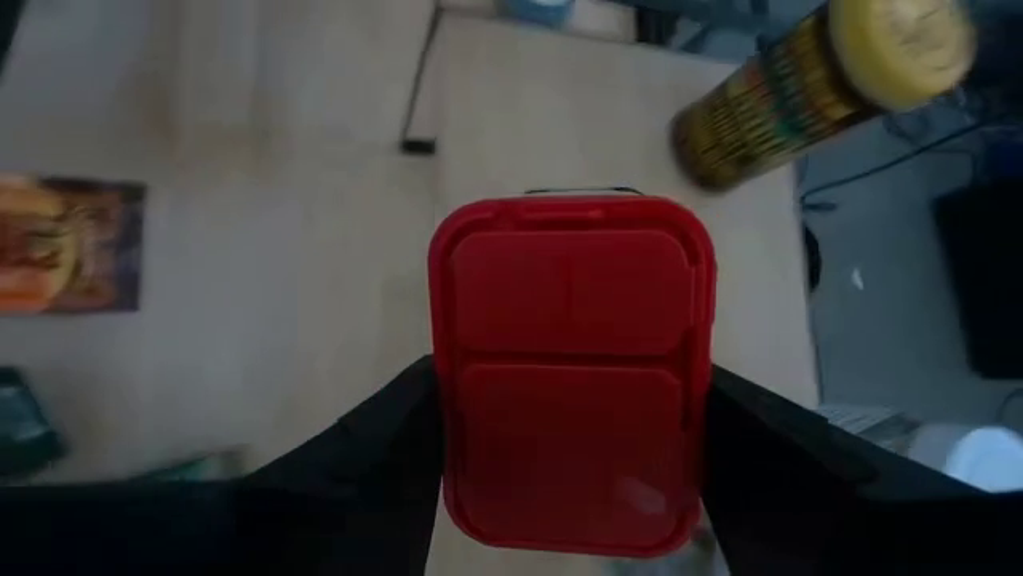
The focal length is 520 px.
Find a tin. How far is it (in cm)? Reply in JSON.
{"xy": [571, 372], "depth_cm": 8.6}
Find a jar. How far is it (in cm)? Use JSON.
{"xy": [800, 80], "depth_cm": 18.5}
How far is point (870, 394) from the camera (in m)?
1.416
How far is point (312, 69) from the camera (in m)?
0.361
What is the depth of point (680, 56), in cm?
27.3
